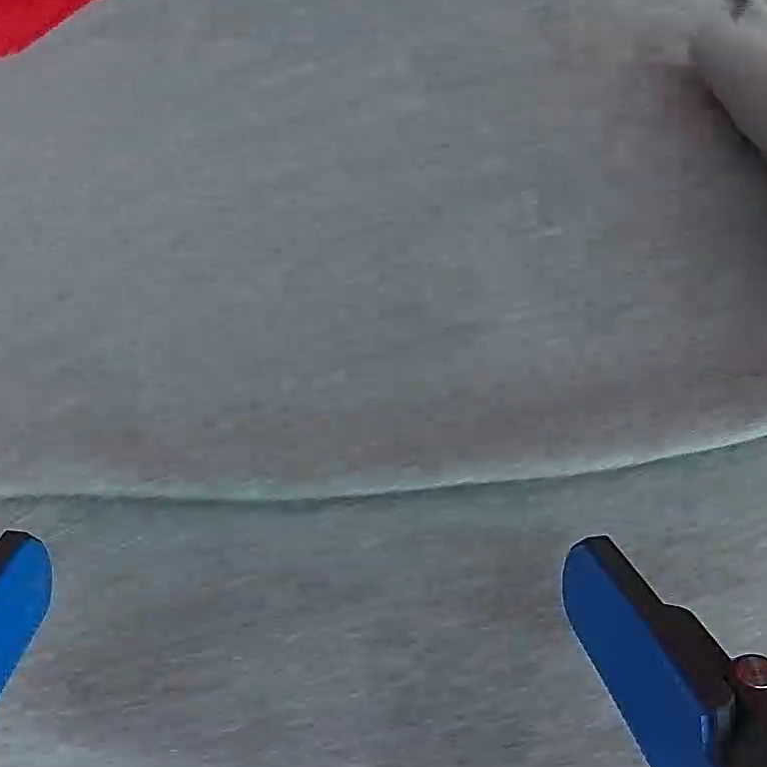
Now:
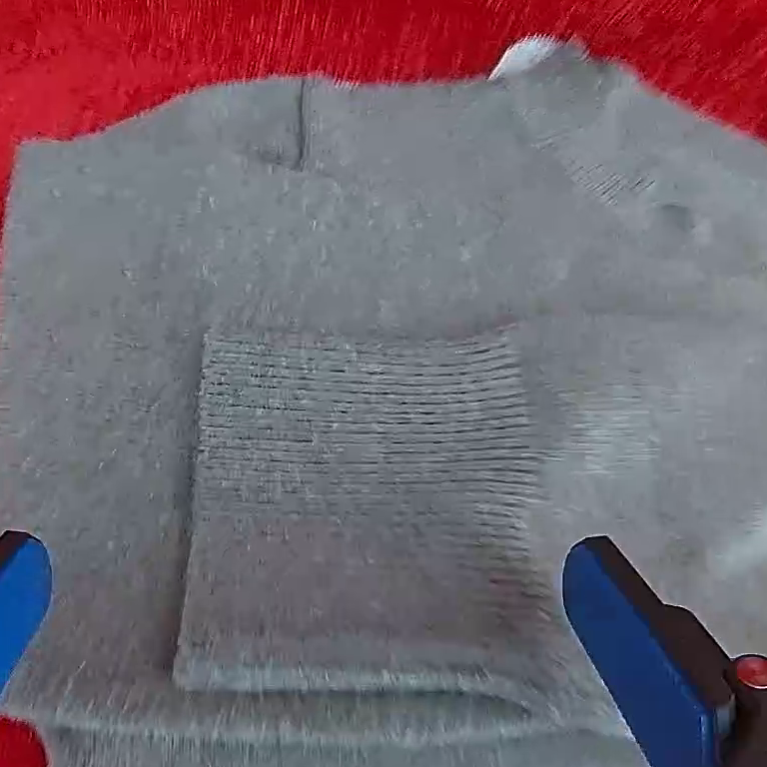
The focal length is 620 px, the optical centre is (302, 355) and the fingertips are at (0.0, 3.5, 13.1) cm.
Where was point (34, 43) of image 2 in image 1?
out of view
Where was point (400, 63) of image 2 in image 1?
out of view
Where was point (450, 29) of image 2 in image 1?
out of view
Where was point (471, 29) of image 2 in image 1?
out of view
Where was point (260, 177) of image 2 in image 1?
[153, 72]
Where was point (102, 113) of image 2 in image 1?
[30, 44]
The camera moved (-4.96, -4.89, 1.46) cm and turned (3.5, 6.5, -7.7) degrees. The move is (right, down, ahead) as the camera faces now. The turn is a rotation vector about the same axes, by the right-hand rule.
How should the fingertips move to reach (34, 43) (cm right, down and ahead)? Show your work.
Same point in image 1: out of view, so can't triangulate
Estimated depth ≈ 20.7 cm
Right of the camera ≈ -10.7 cm
Down from the camera ≈ -12.4 cm
From the fingertips = (right, down, depth) - fingertips = (-10.7, -12.4, 20.7) - (0.0, 3.5, 13.1) = (-10.7, -15.9, 7.6) cm
Would the fingertips close on that exact spot? no
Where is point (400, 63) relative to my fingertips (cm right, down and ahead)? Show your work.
Same point in image 1: out of view, so can't triangulate
Estimated depth ≈ 19.3 cm
Right of the camera ≈ 3.4 cm
Down from the camera ≈ -10.0 cm
From the fingertips = (right, down, depth) - fingertips = (3.4, -10.0, 19.3) - (0.0, 3.5, 13.1) = (3.4, -13.5, 6.2) cm
Would the fingertips close on that exact spot? no
